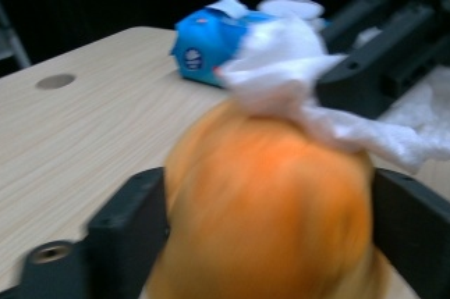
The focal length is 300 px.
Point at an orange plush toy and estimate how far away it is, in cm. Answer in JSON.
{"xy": [270, 267], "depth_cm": 7.6}
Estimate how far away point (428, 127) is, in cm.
9.7
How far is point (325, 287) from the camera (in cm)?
7.8
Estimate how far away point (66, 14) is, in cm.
139.8
